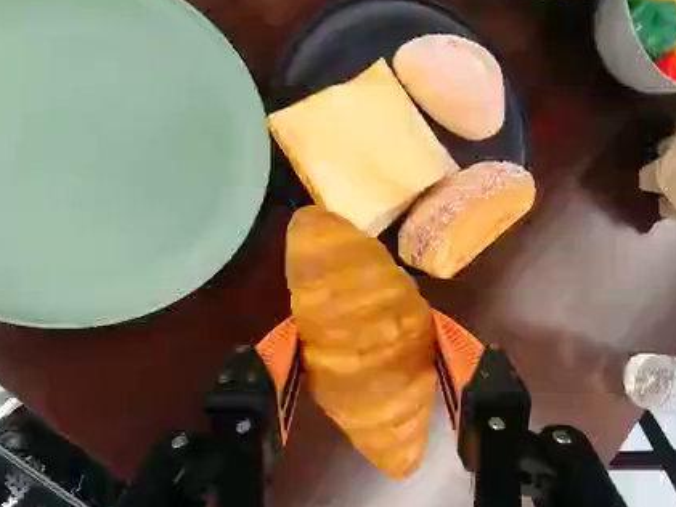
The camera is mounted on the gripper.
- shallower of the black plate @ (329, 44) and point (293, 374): Point (293, 374)
